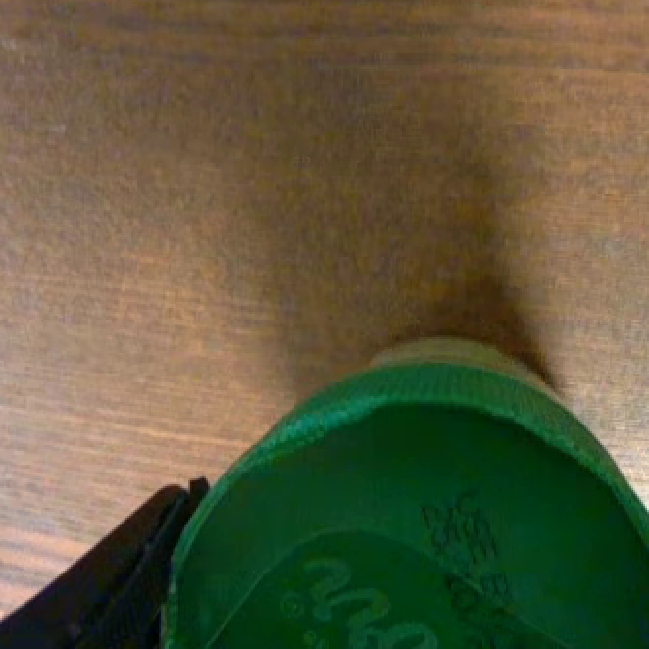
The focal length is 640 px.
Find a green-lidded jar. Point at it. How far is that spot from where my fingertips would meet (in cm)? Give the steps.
Where the fingertips would meet: at (412, 527), depth ≈ 9.5 cm
Green-lidded jar: at (426, 520), depth ≈ 7.6 cm
Ahead = object depth − fingertip depth = 7.6 − 9.5 = -1.9 cm
Right of the fingertips ≈ 0.2 cm
Down from the fingertips ≈ -0.8 cm
Distance = √(ahead² + right² + down²) = √((-1.9)² + 0.2² + (-0.8)²) = 2.1 cm
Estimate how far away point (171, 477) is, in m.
0.17
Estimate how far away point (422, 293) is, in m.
0.16
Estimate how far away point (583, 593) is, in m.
0.07
